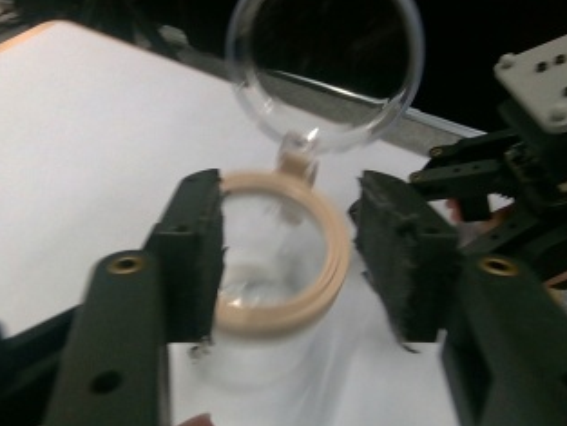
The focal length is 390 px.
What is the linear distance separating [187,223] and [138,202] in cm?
22.3

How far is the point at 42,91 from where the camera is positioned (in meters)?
0.352

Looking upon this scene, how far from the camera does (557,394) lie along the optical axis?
0.165 feet

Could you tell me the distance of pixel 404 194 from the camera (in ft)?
0.318

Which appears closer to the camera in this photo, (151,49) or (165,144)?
(165,144)

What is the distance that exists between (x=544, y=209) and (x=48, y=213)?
0.980ft

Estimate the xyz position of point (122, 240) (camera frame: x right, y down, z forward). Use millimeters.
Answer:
(-111, 19, 264)

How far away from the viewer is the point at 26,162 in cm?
29.7

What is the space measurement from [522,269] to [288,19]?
0.439 feet

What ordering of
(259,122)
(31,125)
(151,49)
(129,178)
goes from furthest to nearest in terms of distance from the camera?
(151,49) > (31,125) > (129,178) > (259,122)

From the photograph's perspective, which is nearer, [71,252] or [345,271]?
[345,271]

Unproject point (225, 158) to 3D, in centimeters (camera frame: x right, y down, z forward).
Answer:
(-4.9, -4.5, 32.6)

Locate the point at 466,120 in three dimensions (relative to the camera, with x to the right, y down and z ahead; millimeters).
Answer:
(607, -308, 1335)

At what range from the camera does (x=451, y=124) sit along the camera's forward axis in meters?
1.354

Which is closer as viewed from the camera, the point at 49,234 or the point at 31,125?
the point at 49,234

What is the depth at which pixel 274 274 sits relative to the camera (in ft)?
0.862

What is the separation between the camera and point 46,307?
0.749 feet

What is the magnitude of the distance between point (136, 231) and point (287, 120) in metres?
0.147

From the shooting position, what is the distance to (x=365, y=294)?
0.263 m

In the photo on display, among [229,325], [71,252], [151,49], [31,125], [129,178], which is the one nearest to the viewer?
[229,325]

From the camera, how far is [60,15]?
1.454 metres

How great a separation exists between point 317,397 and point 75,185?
22.6 cm

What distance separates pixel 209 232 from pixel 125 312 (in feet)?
0.085
